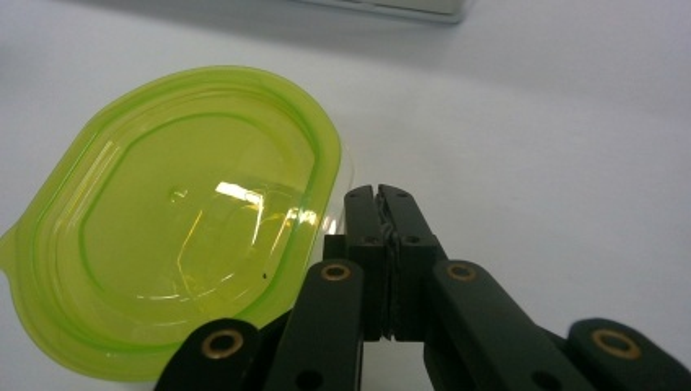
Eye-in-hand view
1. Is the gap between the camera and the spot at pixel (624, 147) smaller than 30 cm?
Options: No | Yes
Yes
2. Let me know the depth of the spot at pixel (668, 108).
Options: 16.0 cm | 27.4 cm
16.0 cm
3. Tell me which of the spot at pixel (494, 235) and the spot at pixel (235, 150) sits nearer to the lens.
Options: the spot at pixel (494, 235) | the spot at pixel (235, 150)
the spot at pixel (494, 235)
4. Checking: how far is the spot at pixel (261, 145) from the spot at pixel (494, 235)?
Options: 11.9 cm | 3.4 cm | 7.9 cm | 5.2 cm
11.9 cm
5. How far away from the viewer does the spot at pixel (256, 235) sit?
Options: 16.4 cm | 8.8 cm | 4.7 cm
16.4 cm
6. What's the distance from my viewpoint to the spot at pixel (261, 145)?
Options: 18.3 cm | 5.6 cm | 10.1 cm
18.3 cm
